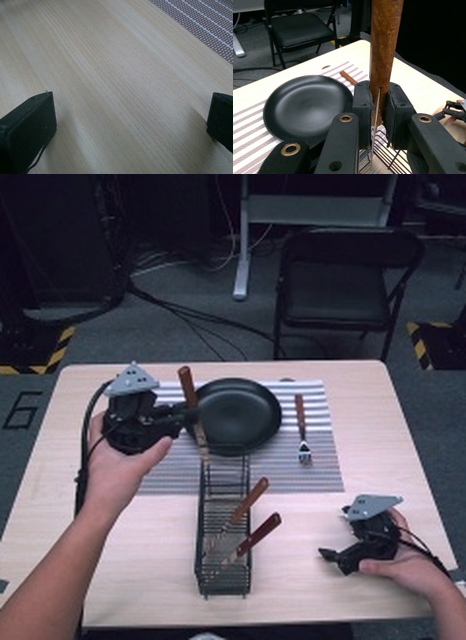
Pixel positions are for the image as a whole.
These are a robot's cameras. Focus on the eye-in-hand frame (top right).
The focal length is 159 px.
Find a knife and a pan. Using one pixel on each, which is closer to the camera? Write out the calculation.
Knife: pixel (384, 54), depth ≈ 7.7 cm
Pan: pixel (307, 105), depth ≈ 39.9 cm
Depths: 7.7 < 39.9
Answer: knife
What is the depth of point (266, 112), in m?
0.355
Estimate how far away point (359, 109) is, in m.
0.077
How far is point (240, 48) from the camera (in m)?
1.511
